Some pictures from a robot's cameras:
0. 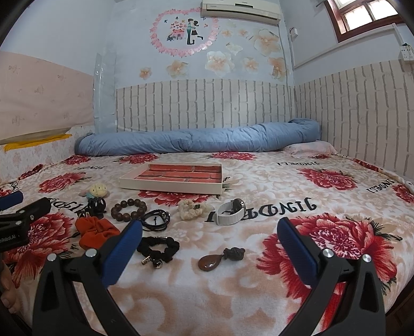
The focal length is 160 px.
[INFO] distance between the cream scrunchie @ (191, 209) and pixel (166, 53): 157 cm
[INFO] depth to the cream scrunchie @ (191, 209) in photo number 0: 36 cm
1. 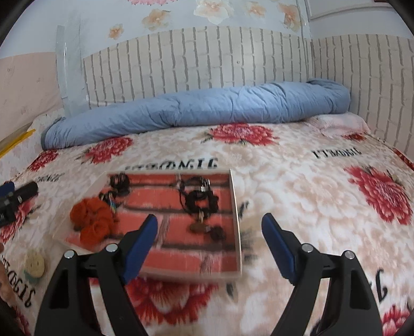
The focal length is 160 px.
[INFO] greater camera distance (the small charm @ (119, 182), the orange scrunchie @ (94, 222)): The small charm
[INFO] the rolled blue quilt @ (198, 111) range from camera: 71 cm
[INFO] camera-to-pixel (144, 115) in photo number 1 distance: 70 cm
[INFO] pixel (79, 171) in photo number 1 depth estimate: 46 cm
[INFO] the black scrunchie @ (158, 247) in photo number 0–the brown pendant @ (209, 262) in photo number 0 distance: 9 cm
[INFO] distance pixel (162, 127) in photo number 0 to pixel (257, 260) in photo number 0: 146 cm
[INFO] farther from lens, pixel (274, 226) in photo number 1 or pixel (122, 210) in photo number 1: Pixel (122, 210) in photo number 1
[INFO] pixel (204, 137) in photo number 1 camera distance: 61 cm
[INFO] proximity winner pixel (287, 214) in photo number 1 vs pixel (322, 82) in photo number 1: Pixel (287, 214) in photo number 1
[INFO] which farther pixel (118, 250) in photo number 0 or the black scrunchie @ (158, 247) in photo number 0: The black scrunchie @ (158, 247) in photo number 0
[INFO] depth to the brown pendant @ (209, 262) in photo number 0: 20 cm
